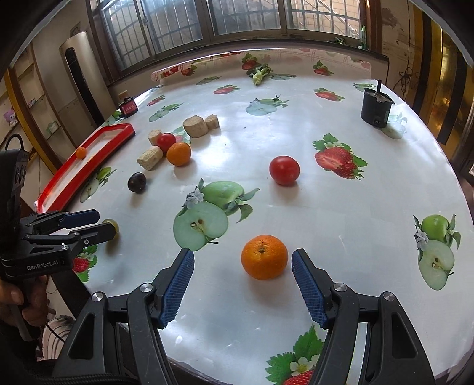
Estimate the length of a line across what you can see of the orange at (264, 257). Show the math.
True size ≈ 3.5 cm
Edges: (264, 234), (264, 280)
Size in pixels = 280 − 234 = 46 px
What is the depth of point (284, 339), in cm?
10.5
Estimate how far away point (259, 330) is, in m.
0.114
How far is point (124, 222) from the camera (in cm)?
19.8
